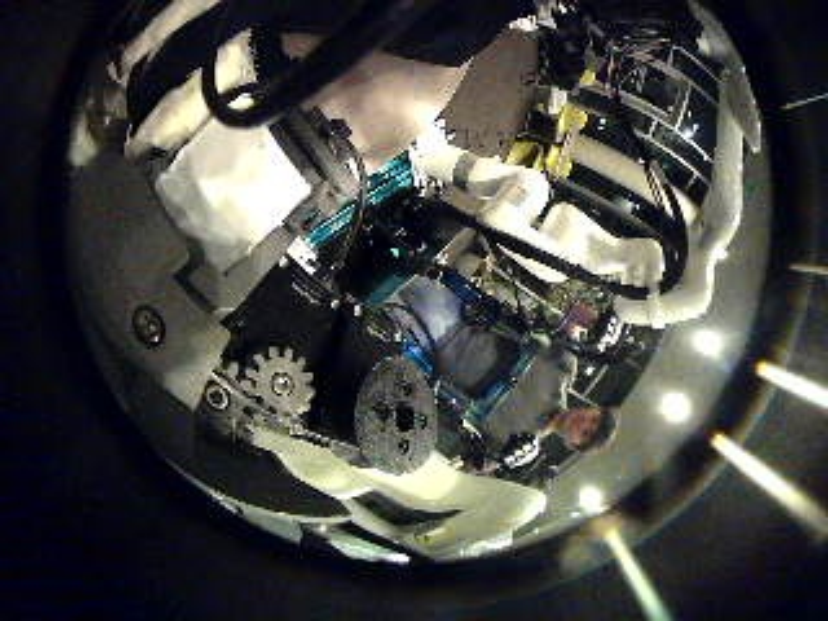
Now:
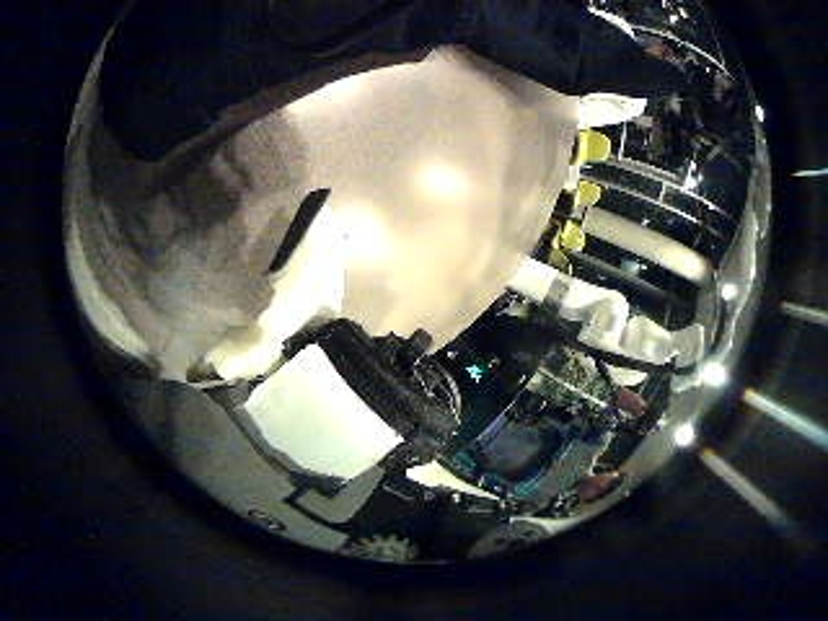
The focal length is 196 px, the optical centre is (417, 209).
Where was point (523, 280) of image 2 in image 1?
[434, 160]
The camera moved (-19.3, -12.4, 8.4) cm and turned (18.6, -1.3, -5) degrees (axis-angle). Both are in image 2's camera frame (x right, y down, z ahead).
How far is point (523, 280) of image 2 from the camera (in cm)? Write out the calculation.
Same point in image 1: (434, 160)
Lens distortion: too large to triangulate
Depth ≈ 40.8 cm
